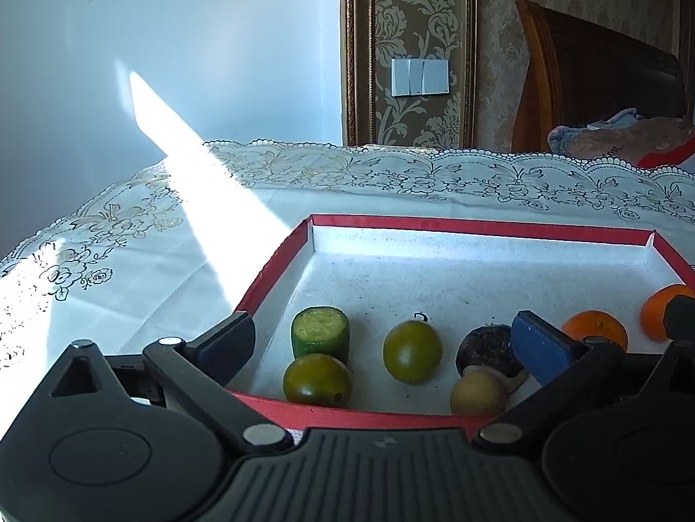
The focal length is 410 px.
**Question:** Is the green round fruit @ <410, 347> small enough across to fit a 60mm opening?
**Answer:** yes

**Question:** Depth of the red-rimmed white tray from the viewer? Reply in plain English.
**Answer:** Estimated at 312mm.

**Question:** How far away from the viewer does the green round fruit @ <410, 347> sit? Reply in plain English.
**Answer:** 202mm.

